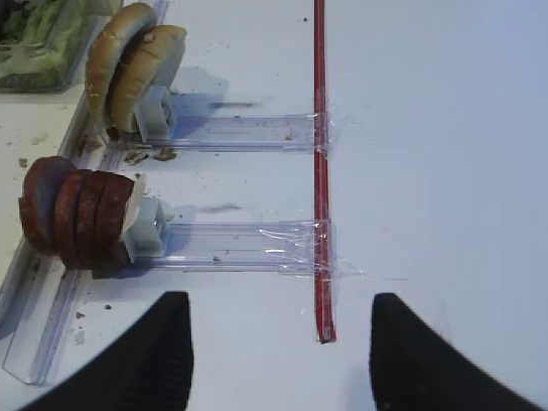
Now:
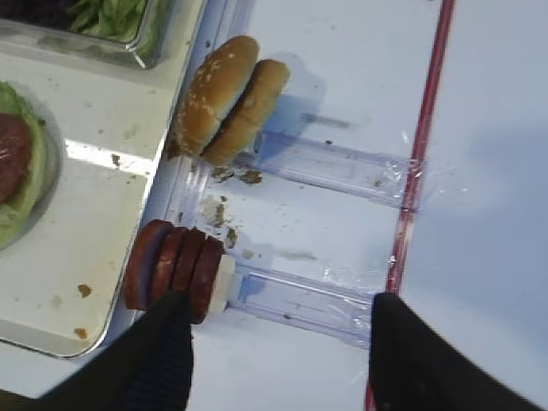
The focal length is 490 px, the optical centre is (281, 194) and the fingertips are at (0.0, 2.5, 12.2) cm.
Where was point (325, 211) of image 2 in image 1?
[243, 167]
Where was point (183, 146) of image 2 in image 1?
[89, 93]
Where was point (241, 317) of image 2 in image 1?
[167, 275]
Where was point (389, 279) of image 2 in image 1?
[317, 210]
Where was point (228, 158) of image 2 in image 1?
[134, 98]
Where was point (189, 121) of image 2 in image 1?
[92, 58]
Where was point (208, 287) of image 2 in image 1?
[119, 208]
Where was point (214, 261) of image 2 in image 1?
[125, 186]
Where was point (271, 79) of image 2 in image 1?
[169, 28]
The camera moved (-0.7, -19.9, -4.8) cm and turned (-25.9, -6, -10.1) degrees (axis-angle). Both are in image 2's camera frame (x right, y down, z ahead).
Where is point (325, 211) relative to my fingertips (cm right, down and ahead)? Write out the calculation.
Match in image 1: (243, 167)
Lens distortion: small
Without the rotation = (243, 167) rotated by (25.9, 6, 10.1) degrees = (321, -79)
Parallax in y = -79 - 211 = -290 px
Pixels from centre = -79 - 194 = -273 px
Depth = (focal length * move down - pixels from centre * move ahead) / parallax = (490 * (-19.9) - (-273) * (-4.8)) / (-290) = (-9751 - 1310.4) / (-290) = -11061.4 / (-290) = 38.1 cm
Right of the camera = (x - centre x) * depth / focal length = (325 - 281) * 38.1 / 490 = 3.4 cm
Down from the camera = (y - centre y) * depth / focal length = (211 - 194) * 38.1 / 490 = 1.3 cm
Offset = (right, down, depth) - fingertips = (3.4, 1.3, 38.1) - (0.0, 2.5, 12.2) = (3.4, -1.2, 25.9) cm
Would closing now pinch that exact spot? no
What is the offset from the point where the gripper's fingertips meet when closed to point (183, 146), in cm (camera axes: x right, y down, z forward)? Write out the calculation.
Match in image 1: (89, 93)
Lens distortion: small
Without the rotation = (89, 93) rotated by (25.9, 6, 10.1) degrees = (154, -210)
Parallax in y = -210 - 146 = -356 px
Pixels from centre = -210 - 194 = -404 px
Depth = (focal length * move down - pixels from centre * move ahead) / parallax = (490 * (-19.9) - (-404) * (-4.8)) / (-356) = (-9751 - 1939.2) / (-356) = -11690.2 / (-356) = 32.8 cm
Right of the camera = (x - centre x) * depth / focal length = (183 - 281) * 32.8 / 490 = -6.6 cm
Down from the camera = (y - centre y) * depth / focal length = (146 - 194) * 32.8 / 490 = -3.2 cm
Offset = (right, down, depth) - fingertips = (-6.6, -3.2, 32.8) - (0.0, 2.5, 12.2) = (-6.6, -5.7, 20.6) cm
Would closing now pinch that exact spot? no
